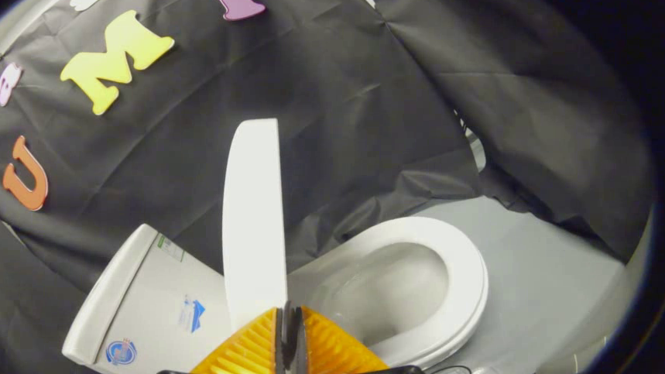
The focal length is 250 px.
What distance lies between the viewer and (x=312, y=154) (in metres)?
1.037

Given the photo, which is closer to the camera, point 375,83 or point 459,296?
point 459,296

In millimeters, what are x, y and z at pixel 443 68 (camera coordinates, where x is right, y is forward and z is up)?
(403, 703, 473)

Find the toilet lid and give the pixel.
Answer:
(251,214)

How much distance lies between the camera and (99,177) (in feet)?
2.103

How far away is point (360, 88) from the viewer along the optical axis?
973 millimetres

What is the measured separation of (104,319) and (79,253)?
3.191ft

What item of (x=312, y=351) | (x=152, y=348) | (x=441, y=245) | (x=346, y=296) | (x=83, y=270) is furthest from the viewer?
(x=83, y=270)

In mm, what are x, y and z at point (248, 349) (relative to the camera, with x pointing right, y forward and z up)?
(-33, 82, -81)

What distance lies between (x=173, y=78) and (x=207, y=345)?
0.914 m

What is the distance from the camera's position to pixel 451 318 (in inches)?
10.80

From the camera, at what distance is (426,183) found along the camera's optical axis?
1132mm

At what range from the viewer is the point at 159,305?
0.288 meters

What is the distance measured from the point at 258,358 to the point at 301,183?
0.996m

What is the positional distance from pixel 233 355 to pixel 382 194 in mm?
1143

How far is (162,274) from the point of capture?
350mm

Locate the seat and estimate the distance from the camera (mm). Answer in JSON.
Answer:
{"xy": [470, 276], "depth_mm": 316}

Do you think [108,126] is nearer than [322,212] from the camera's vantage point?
Yes

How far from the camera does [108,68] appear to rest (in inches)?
19.49
